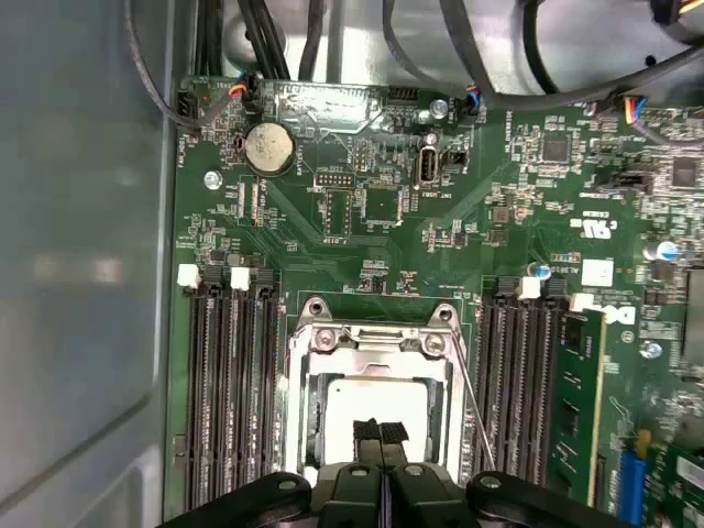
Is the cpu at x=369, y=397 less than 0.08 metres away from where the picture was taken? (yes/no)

No.

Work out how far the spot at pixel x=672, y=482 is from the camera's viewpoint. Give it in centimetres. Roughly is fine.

17 centimetres.

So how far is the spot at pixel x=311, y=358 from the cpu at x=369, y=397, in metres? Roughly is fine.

0.03 metres.

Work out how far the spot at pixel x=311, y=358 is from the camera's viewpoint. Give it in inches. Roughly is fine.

7 inches.

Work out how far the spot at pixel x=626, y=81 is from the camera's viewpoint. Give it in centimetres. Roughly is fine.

17 centimetres.

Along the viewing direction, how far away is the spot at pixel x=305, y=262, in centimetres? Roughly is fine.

19 centimetres.

